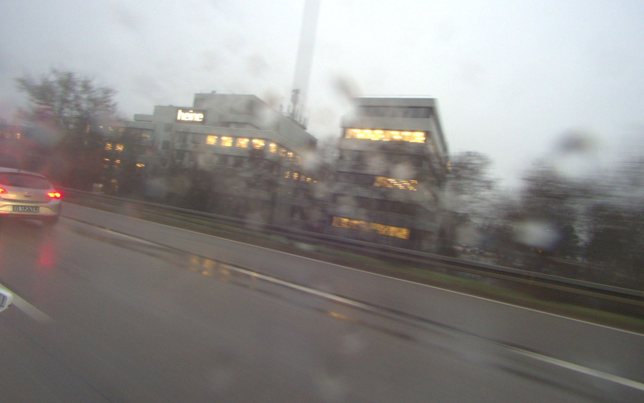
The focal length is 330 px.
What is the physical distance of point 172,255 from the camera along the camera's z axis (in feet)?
25.7

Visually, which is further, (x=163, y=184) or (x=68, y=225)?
(x=163, y=184)

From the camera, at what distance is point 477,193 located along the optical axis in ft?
88.8

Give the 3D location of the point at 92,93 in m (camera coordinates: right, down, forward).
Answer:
(-18.04, -8.80, 25.84)

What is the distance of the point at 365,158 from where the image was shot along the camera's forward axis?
120 feet

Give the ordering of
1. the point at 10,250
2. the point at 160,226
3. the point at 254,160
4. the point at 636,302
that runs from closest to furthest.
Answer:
the point at 636,302 < the point at 10,250 < the point at 160,226 < the point at 254,160

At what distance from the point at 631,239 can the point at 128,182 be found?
55551 mm

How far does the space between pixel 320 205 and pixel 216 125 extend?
41.0 metres

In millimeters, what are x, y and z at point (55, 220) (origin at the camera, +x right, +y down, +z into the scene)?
(-6880, 239, 8498)

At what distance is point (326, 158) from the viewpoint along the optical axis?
35310 mm

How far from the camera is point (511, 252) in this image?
38.6ft

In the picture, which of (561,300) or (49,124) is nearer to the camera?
(561,300)

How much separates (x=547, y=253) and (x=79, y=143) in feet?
105

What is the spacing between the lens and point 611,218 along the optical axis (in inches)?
386

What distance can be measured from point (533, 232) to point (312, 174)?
25.3m

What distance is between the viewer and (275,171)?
40.3m

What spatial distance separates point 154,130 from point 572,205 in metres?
75.2

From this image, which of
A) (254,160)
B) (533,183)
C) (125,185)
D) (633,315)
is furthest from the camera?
(125,185)

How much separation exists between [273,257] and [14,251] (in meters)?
6.15

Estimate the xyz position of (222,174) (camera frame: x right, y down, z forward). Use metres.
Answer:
(-14.21, -4.86, 46.42)

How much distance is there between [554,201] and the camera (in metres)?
11.0

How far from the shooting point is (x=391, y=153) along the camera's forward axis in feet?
112
